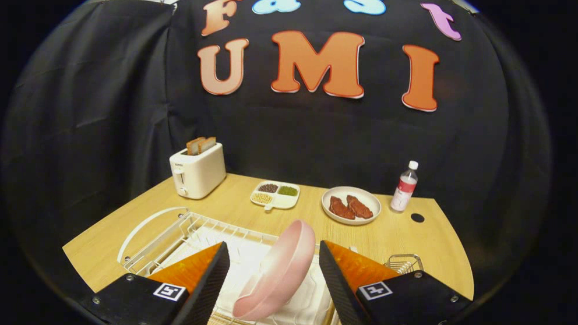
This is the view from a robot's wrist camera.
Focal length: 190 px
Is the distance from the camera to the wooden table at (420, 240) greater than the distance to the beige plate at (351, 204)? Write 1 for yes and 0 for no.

0

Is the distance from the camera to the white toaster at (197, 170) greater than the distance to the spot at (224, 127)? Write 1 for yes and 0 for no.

0

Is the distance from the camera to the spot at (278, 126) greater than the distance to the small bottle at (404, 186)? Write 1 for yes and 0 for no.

1

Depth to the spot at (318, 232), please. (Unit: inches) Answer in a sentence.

The range from the camera to the spot at (318, 232) is 18.3 inches.

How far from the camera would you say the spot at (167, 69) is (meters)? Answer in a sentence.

From where the picture was taken, the spot at (167, 69) is about 0.836 meters away.

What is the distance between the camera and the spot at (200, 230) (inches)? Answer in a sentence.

The spot at (200, 230) lies at roughly 16.4 inches from the camera.

